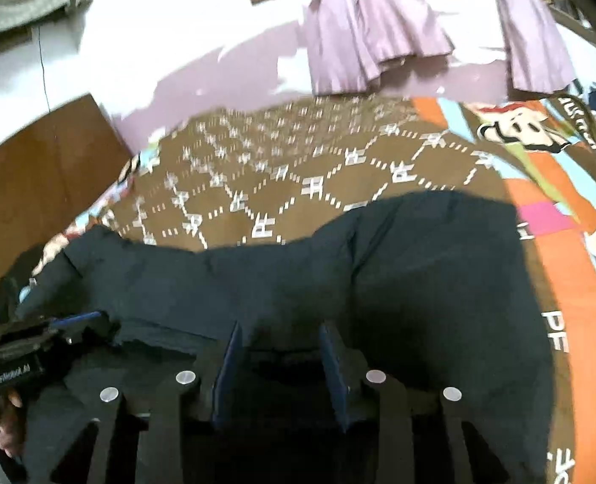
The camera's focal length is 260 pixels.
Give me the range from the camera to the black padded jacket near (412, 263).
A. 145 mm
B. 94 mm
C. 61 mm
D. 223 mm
A
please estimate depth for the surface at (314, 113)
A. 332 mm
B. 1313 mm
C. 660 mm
C
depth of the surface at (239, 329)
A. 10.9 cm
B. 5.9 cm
A
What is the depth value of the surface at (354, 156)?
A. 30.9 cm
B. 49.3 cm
A
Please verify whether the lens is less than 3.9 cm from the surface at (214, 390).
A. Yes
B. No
B
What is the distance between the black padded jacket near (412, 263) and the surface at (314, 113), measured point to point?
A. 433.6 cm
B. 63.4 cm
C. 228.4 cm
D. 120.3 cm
B
